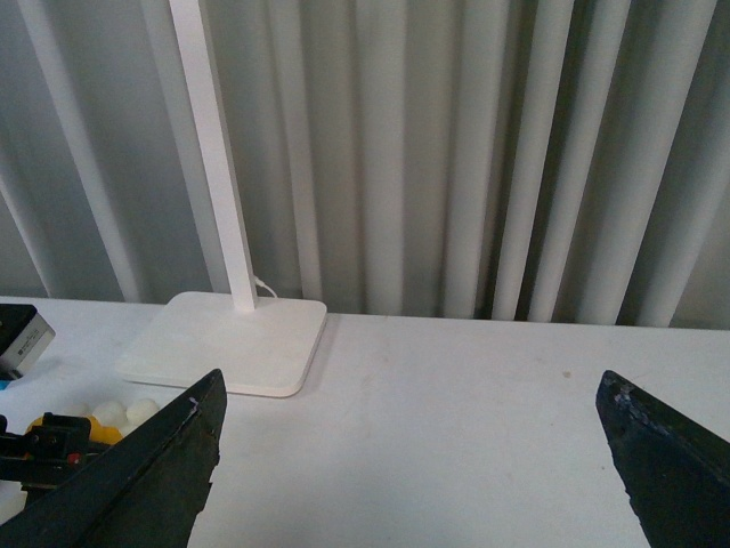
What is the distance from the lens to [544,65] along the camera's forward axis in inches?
17.67

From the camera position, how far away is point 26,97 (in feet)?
1.895

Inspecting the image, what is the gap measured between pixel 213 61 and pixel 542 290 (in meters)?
0.464

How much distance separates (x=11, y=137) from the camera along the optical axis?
60.8cm

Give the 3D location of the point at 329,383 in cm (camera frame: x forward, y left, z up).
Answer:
(50.8, 4.1, -11.6)

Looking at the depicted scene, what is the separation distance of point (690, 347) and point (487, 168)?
334 mm

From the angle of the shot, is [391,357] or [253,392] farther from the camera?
[391,357]

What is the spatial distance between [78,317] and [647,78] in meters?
0.754

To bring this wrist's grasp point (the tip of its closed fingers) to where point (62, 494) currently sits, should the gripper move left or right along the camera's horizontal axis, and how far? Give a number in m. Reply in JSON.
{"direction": "left", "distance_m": 0.051}

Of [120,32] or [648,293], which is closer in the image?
[120,32]

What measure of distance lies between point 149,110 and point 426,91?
34.7 cm

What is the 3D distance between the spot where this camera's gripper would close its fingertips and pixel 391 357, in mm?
452

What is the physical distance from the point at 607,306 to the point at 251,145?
0.500 meters

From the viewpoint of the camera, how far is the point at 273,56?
20.28 inches

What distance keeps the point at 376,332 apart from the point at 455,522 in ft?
0.879

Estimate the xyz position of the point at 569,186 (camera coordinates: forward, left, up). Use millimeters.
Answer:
(509, -230, 105)

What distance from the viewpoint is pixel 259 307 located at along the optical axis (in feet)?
2.009

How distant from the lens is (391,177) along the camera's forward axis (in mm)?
552

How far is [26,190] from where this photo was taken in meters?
0.644

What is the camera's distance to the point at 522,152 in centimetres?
50.2

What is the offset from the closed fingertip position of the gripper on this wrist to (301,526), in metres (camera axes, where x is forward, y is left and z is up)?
(0.262, 0.059, -0.176)

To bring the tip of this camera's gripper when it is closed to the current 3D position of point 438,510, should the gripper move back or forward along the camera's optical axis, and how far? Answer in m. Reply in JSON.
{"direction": "forward", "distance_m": 0.272}

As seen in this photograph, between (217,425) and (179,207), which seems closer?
(217,425)

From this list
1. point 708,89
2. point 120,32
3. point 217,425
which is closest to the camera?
point 217,425

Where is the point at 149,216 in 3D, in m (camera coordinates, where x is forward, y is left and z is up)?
(0.657, 0.313, 0.092)

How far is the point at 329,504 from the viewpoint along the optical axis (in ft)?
1.245

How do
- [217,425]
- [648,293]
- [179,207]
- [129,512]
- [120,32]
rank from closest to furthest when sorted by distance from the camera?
[129,512] → [217,425] → [120,32] → [648,293] → [179,207]
